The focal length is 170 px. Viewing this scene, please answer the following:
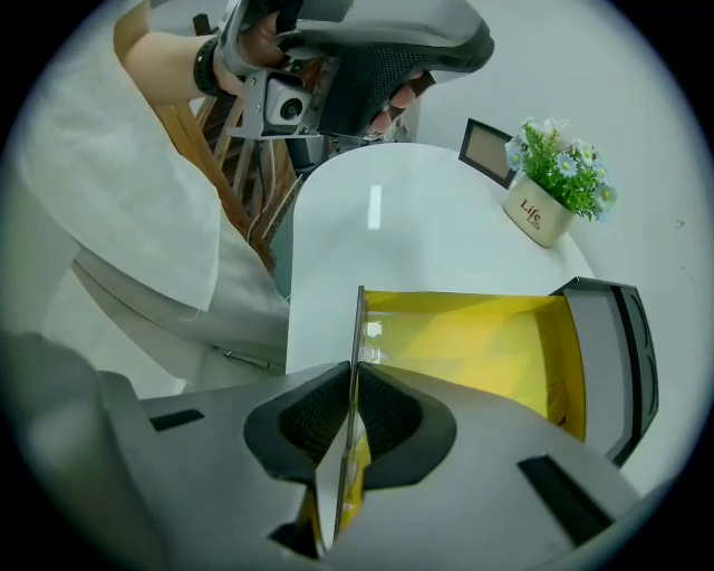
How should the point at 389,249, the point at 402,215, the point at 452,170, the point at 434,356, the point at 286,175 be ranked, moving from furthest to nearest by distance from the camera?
the point at 286,175, the point at 452,170, the point at 402,215, the point at 389,249, the point at 434,356

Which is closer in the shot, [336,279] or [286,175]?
[336,279]

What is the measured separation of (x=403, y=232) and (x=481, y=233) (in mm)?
123

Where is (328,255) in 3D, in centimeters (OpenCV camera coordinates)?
(-3.7, -3.7, 20.9)

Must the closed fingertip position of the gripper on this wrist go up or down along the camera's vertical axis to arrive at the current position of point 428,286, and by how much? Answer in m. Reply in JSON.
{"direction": "up", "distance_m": 0.052}

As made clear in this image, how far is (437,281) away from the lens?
182mm

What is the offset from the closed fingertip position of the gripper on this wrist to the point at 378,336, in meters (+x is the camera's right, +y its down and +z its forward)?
(0.026, -0.007, 0.039)

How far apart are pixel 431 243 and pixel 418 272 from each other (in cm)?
5.1

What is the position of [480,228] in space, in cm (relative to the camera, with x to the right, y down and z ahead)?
(18.9, -8.8, 21.9)

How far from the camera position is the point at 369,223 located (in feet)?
0.76

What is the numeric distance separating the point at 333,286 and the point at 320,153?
7.062 feet

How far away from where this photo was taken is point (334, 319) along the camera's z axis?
17.0cm

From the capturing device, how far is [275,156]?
3.740 ft

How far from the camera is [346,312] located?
17.3cm

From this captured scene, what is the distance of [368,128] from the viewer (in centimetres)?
9.8

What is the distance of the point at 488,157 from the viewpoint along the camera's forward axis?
27.1cm

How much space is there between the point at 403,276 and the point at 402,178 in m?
0.22

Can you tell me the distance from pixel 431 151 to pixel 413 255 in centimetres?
37.7

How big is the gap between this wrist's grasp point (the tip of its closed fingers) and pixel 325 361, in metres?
0.05

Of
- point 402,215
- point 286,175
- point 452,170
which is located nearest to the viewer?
point 402,215

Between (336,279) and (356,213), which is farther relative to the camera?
(356,213)

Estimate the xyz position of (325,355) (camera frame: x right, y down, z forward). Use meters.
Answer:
(-0.031, 0.068, 0.154)

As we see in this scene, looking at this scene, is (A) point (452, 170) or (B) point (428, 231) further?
(A) point (452, 170)

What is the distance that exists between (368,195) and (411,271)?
16.1 centimetres

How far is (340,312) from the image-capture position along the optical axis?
0.568 ft

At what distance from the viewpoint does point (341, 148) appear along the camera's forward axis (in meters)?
2.07

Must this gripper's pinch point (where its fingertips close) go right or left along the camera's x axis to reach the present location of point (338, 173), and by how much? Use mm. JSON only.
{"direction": "left", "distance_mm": 33}
